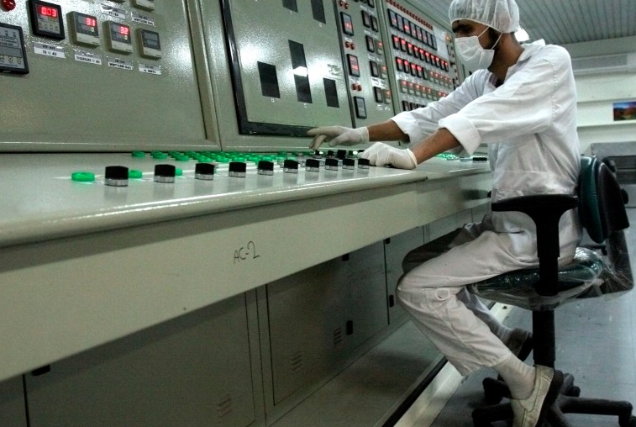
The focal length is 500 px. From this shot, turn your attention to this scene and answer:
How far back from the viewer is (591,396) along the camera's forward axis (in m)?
1.87

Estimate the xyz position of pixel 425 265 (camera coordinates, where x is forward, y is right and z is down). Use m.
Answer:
(1.57, 0.33, 0.16)

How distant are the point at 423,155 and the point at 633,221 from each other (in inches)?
247

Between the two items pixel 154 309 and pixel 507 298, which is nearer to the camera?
pixel 154 309

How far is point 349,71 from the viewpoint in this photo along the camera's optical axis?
2119 millimetres

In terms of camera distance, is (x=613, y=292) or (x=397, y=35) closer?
(x=613, y=292)

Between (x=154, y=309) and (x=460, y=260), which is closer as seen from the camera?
(x=154, y=309)

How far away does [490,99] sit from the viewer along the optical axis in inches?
58.6

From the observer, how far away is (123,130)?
1.14m

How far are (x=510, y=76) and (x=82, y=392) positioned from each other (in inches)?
61.9

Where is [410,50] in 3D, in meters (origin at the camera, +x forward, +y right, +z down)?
(2.78, 0.51, -0.90)

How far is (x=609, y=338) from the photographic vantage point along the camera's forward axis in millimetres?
2446

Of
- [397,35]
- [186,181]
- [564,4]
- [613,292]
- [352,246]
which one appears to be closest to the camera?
[186,181]

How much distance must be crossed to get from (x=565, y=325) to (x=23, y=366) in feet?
8.98

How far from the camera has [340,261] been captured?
1999 mm

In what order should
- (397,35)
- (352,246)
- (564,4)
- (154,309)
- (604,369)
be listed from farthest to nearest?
(564,4) > (397,35) > (604,369) > (352,246) > (154,309)

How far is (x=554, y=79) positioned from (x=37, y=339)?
1550 mm

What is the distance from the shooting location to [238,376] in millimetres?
1477

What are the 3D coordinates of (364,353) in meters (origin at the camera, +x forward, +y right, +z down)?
(2.15, 0.19, 0.59)

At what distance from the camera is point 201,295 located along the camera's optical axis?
692mm

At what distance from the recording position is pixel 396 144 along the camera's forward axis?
239cm

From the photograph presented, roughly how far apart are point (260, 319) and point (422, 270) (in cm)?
52

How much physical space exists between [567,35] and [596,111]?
1312 millimetres
